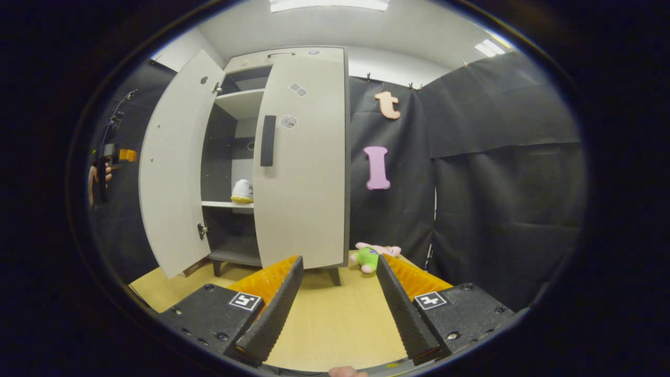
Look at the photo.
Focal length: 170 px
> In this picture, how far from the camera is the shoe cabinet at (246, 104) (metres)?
About 0.525 metres.
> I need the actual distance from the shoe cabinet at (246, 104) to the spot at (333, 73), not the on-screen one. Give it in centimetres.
About 37.1 centimetres.
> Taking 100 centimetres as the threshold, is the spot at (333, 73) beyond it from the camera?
No.
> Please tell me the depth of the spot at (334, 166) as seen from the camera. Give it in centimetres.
About 47.0 centimetres.
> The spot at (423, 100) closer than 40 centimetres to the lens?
No.
